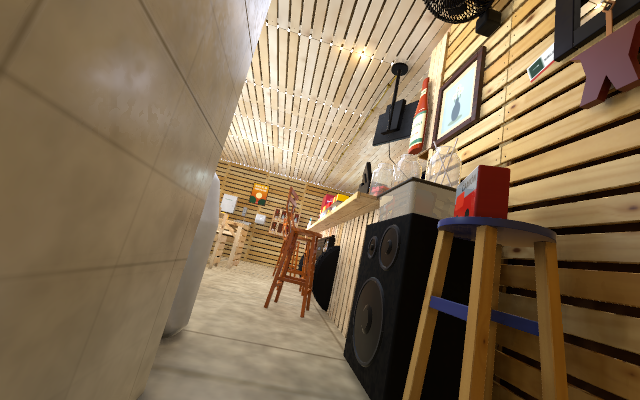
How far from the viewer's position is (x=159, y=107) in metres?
0.50

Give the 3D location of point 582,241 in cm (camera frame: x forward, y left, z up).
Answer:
(83.0, -82.6, -13.1)

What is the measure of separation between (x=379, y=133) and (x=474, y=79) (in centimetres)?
118.8

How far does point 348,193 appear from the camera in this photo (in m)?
7.79

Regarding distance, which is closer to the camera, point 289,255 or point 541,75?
point 541,75

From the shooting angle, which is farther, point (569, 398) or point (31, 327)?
point (569, 398)

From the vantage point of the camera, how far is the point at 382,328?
109.0cm

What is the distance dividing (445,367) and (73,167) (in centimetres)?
124.4

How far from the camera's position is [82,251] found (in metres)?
0.40

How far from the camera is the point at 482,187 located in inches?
34.46

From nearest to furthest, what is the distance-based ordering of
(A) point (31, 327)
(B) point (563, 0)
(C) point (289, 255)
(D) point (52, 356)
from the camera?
(A) point (31, 327)
(D) point (52, 356)
(B) point (563, 0)
(C) point (289, 255)

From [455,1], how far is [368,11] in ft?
2.85

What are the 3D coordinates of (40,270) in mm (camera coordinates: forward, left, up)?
(335, 355, -90)

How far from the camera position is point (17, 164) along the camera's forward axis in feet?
0.91

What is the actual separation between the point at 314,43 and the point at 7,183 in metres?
2.86

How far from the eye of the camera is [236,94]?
960 mm

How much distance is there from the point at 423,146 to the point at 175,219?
186.4 cm

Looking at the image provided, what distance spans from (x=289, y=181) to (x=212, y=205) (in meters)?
6.32

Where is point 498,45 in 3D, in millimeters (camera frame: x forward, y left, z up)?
(1488, -1007, 872)

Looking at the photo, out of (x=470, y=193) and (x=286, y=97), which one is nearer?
(x=470, y=193)

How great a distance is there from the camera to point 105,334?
0.52m

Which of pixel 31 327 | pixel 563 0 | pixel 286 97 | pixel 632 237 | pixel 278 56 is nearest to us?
pixel 31 327

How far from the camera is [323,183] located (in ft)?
24.27
